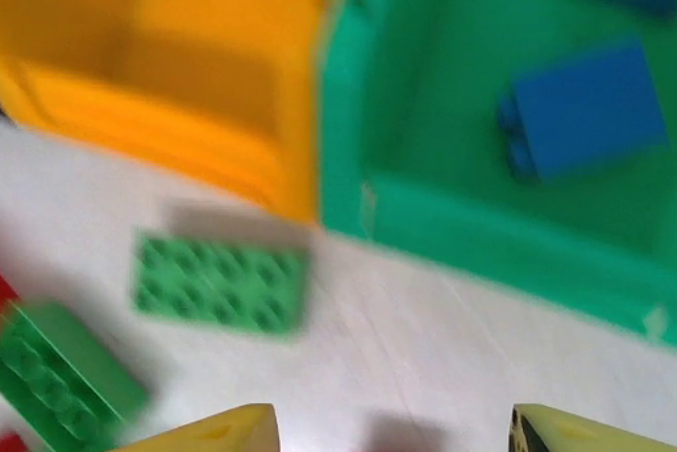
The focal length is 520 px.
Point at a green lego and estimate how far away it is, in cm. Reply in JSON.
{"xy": [228, 286], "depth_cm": 18.7}
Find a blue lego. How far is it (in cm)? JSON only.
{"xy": [589, 110], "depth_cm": 14.9}
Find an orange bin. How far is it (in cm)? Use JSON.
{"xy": [156, 40], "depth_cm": 20.6}
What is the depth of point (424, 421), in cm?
19.5
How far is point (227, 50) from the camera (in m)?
0.20
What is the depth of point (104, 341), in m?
0.22
